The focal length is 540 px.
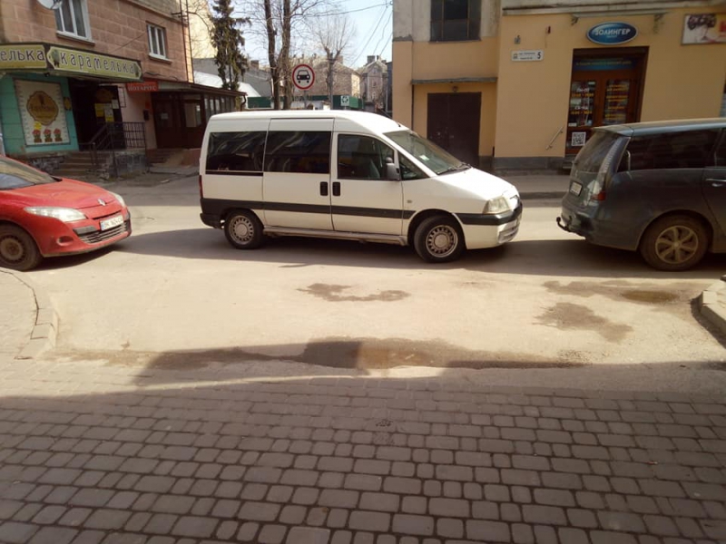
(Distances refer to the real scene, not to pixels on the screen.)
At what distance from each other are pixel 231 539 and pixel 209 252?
654 cm

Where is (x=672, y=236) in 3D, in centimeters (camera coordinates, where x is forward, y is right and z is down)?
(669, 383, -44)

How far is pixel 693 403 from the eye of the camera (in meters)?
3.53

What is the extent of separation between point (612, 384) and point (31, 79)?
19387mm

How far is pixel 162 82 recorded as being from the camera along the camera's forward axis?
20.3m

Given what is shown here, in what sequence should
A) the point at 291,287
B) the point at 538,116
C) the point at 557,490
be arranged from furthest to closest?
the point at 538,116
the point at 291,287
the point at 557,490

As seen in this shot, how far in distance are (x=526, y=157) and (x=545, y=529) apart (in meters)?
15.3

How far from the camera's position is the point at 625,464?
2.94 meters

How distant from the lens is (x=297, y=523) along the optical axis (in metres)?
2.59

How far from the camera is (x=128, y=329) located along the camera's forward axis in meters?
5.36

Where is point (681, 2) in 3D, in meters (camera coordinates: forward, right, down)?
(14.68, 8.67, -7.34)

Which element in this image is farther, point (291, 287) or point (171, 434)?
point (291, 287)

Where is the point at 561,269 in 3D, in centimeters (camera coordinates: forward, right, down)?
(706, 259, -3)

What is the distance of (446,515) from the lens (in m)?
2.62

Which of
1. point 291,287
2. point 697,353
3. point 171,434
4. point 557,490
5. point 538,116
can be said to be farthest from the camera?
point 538,116

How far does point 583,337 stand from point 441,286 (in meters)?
2.03

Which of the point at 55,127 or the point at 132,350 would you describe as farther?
the point at 55,127

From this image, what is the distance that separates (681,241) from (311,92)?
6522 cm

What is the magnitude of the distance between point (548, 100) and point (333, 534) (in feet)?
51.8

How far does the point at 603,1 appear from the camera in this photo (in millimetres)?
14922

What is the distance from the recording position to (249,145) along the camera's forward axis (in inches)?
325

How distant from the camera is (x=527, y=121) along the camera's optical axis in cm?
1614

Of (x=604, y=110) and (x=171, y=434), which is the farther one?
(x=604, y=110)
